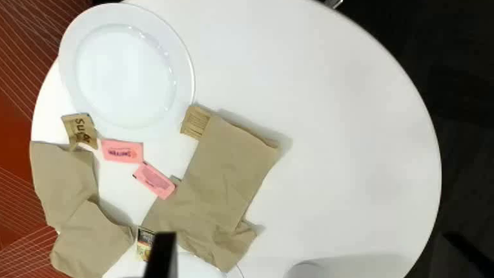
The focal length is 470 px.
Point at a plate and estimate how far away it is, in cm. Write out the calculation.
Position in the image: (125, 67)
Edge pixels: (104, 4), (149, 139)
Size in pixels = sqrt((149 - 104)^2 + (139 - 4)^2) = 142 px
Real size ≈ 18.4 cm
Depth = focal length * real size / size in pixels = 470 * 18.4 / 142 = 60.9 cm
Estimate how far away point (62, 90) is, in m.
0.655
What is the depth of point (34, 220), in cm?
114.7
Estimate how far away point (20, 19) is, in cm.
88.0
